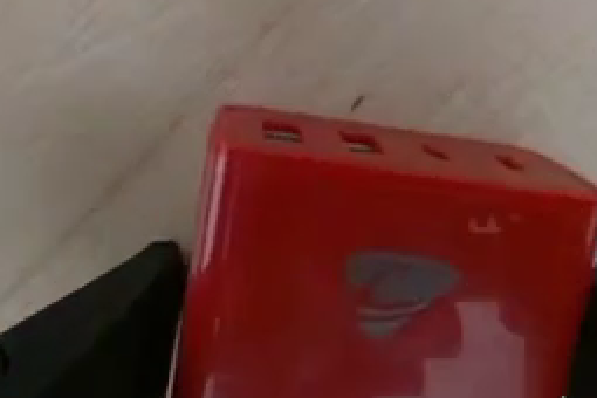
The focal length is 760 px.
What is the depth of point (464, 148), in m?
0.097
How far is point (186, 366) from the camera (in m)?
0.086
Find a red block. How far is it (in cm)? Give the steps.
Pixel: (378, 342)
Edge pixels: (182, 331), (566, 389)
Apparent size = sqrt((566 - 182)^2 + (389 - 331)^2) = 388 px
Physical size: about 4.5 cm
Distance from the camera = focal length * physical size / apparent size = 760 * 4.5 / 388 = 8.8 cm
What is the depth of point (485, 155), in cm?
9.6
